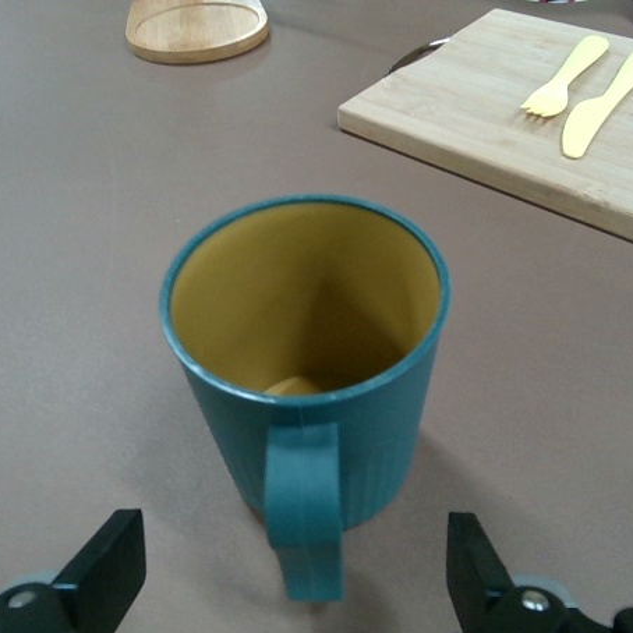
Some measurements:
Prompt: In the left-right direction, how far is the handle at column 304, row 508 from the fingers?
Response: Measured left/right from the fingertips, the handle at column 304, row 508 sits 0.5 cm to the right.

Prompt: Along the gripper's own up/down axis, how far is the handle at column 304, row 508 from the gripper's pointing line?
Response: In the wrist view, the vertical jog that puts the tool tip in line with the handle at column 304, row 508 is 2.6 cm up.

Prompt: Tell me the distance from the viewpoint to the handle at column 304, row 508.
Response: The distance from the camera to the handle at column 304, row 508 is 12.7 cm.

